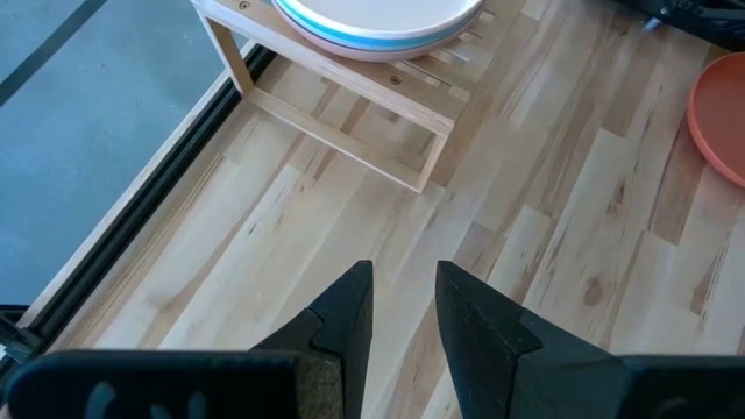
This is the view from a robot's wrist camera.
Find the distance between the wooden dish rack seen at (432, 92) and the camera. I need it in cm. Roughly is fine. Somewhere near 29 cm.
